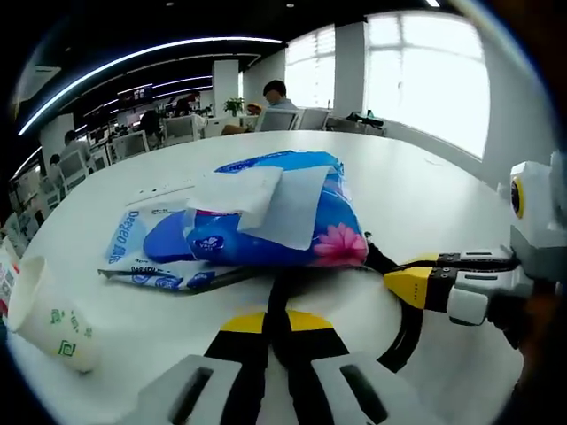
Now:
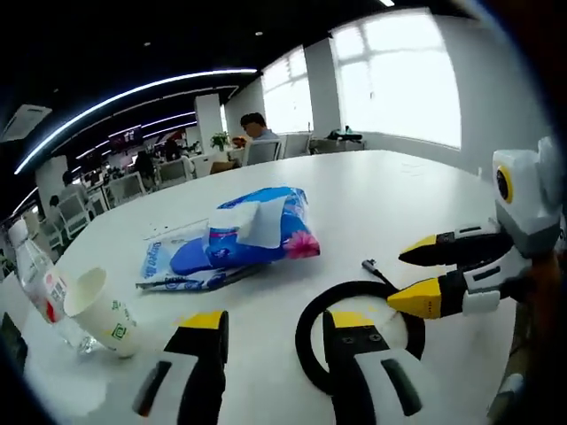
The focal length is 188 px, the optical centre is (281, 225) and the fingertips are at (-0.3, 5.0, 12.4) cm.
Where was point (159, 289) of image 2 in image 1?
[125, 281]
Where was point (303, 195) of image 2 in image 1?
[342, 170]
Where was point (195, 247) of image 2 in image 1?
[176, 225]
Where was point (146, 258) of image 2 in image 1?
[116, 232]
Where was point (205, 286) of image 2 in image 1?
[185, 287]
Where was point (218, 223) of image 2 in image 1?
[212, 193]
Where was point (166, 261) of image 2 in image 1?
[140, 240]
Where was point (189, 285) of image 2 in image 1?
[161, 282]
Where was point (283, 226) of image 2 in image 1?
[319, 214]
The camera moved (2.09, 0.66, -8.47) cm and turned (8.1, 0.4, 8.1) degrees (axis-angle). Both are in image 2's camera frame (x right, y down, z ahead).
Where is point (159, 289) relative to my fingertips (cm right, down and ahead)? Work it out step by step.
Match in image 1: (125, 281)
Lens distortion: too large to triangulate
Depth: about 20.7 cm
Right of the camera: about -16.7 cm
Down from the camera: about 8.9 cm
Offset = (right, down, depth) - fingertips = (-16.7, 8.9, 20.7) - (-0.3, 5.0, 12.4) = (-16.4, 3.9, 8.3) cm
If I closed now, would that point be between the fingertips? no
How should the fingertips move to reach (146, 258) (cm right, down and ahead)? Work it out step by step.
Match in image 1: (116, 232)
Lens distortion: too large to triangulate
Depth: about 24.2 cm
Right of the camera: about -21.6 cm
Down from the camera: about 5.3 cm
Offset = (right, down, depth) - fingertips = (-21.6, 5.3, 24.2) - (-0.3, 5.0, 12.4) = (-21.3, 0.3, 11.8) cm
If I closed now, would that point be between the fingertips? no
